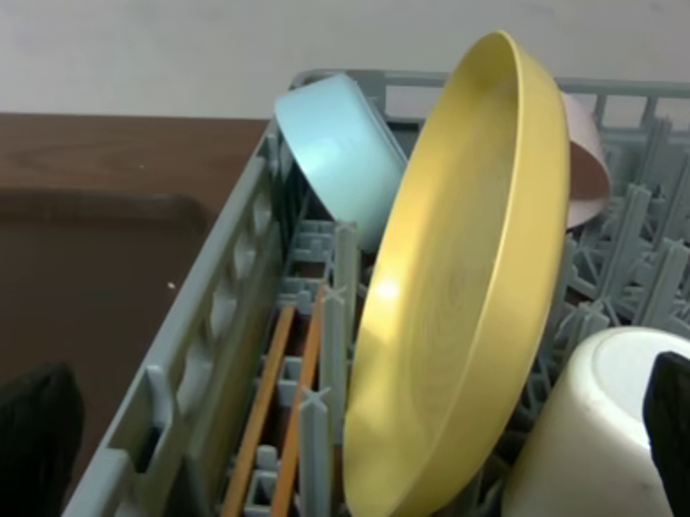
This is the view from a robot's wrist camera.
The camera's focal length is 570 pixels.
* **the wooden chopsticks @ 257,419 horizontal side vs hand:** Left
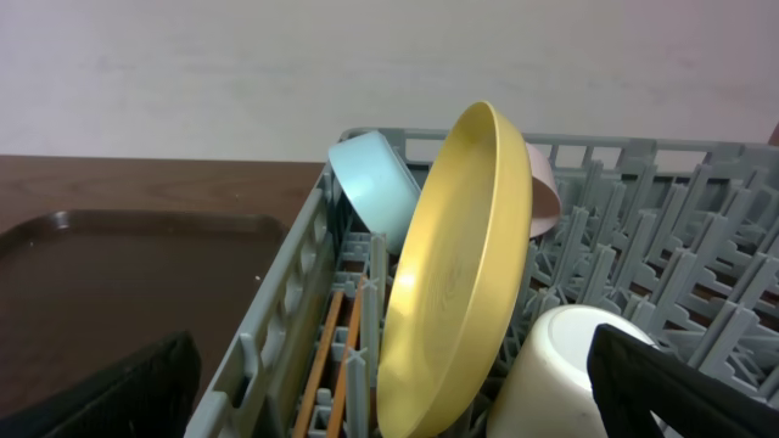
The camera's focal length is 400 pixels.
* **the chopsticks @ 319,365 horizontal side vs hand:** Left
